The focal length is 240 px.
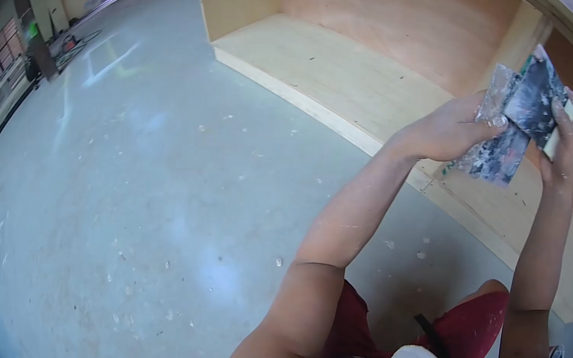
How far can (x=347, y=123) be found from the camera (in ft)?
2.870

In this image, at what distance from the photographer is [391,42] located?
40.14 inches

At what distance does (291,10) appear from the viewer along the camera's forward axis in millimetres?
1329

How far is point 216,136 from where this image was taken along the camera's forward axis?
959 mm

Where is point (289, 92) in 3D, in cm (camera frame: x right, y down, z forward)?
(0.9, -38.9, 102.4)

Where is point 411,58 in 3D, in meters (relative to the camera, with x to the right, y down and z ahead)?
(0.638, -0.640, 0.997)

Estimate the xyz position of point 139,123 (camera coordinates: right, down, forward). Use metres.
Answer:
(-0.764, -0.277, 1.021)

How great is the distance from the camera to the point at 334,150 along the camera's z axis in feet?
2.688

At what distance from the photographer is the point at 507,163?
194 mm

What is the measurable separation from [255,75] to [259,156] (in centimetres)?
53.1

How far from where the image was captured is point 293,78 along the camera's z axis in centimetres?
101.3

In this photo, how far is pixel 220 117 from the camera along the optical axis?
103.7cm

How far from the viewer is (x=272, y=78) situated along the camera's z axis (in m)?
1.067

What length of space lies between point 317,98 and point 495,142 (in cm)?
81.7

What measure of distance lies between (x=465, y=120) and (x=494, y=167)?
0.293ft
